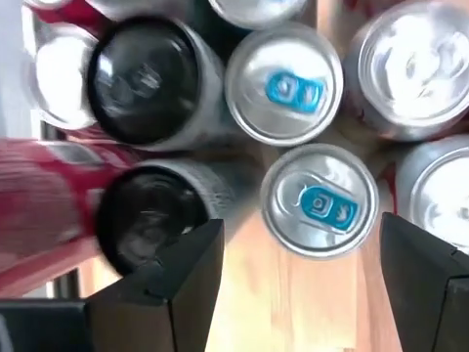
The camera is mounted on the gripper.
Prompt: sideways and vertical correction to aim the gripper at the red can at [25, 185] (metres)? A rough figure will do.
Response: 0.09 to the left, then 0.02 up

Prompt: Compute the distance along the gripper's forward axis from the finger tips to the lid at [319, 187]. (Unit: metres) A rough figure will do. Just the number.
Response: 0.03

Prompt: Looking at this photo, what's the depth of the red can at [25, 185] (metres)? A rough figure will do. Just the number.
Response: 0.10

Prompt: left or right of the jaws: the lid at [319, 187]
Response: right

